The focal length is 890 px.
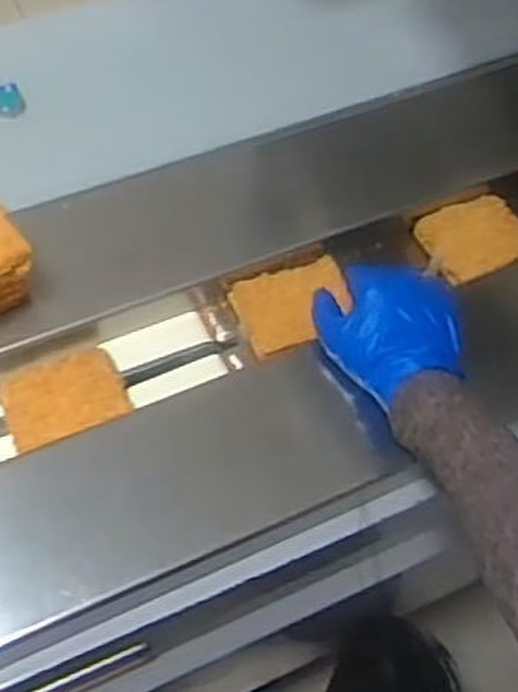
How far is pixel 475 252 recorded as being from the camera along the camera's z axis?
0.763 m

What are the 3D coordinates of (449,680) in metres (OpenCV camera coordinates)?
(0.187, 0.330, 0.913)

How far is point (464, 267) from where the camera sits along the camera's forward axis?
75.6 centimetres

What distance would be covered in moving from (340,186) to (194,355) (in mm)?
412

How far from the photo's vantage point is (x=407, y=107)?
949mm

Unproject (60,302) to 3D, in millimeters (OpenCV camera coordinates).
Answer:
(-163, -37, 717)

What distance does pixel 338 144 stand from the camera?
1030mm

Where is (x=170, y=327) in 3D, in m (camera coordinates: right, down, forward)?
(-0.074, -0.016, 0.731)

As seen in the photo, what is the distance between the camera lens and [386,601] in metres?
0.934

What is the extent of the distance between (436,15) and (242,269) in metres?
0.411

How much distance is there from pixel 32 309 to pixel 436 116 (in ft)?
1.621

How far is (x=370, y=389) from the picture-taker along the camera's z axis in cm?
64.7

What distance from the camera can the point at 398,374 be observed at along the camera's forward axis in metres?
0.620

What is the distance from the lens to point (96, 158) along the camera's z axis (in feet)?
2.783

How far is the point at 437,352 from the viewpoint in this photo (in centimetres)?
63.9

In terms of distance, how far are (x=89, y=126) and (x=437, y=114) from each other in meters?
0.374

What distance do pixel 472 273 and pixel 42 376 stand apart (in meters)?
0.364
